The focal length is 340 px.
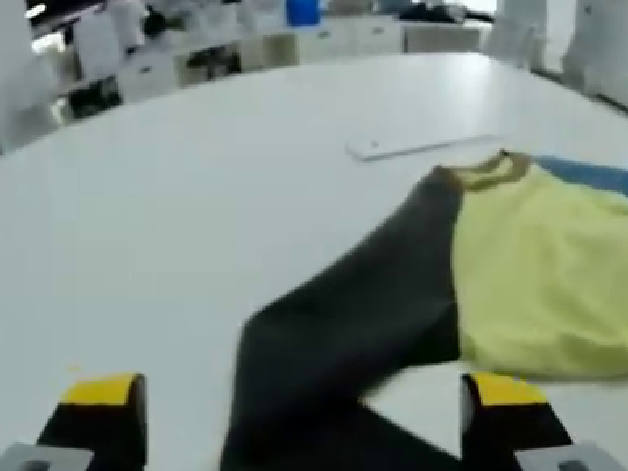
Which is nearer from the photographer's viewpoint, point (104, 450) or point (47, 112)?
point (104, 450)

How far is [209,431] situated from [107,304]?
0.149 meters

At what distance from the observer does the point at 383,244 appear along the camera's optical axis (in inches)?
10.27

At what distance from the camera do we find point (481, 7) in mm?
3920

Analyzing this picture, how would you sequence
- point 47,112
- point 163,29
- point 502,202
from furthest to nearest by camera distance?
point 163,29 → point 47,112 → point 502,202

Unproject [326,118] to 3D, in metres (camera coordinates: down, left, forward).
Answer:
(-0.182, -0.021, 0.514)

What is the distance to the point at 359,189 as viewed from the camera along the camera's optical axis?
0.347 meters

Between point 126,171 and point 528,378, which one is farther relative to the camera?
point 126,171

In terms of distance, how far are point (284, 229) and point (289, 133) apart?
225mm

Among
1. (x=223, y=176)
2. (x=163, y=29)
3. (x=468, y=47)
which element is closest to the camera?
(x=223, y=176)

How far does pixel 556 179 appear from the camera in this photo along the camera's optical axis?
0.330 metres

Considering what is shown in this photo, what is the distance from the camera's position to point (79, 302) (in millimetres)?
247

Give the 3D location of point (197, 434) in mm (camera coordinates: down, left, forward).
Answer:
(114, 65, 164)

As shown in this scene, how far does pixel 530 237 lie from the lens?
0.858 feet

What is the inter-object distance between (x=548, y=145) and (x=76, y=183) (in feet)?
2.374

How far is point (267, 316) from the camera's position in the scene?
197 millimetres

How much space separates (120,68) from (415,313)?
7.169ft

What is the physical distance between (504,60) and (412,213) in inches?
99.87

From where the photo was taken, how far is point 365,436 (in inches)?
6.21

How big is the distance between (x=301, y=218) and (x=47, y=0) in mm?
6856

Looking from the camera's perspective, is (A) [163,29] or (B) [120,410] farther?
(A) [163,29]

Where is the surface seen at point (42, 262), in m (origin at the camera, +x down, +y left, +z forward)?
(0.031, 0.302, 0.295)

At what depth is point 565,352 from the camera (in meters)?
0.173
